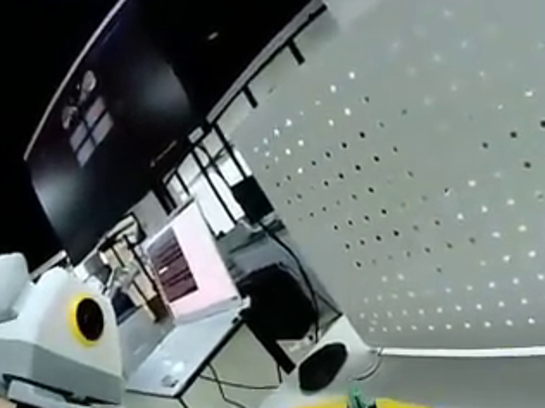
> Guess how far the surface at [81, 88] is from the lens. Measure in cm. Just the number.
69.9
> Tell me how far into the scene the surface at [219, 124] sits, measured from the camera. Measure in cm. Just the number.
529.0
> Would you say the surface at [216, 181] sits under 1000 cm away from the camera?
Yep.
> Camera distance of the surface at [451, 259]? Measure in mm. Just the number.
314
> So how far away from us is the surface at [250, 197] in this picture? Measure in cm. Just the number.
311.9
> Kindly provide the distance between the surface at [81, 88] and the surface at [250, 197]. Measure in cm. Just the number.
244.0
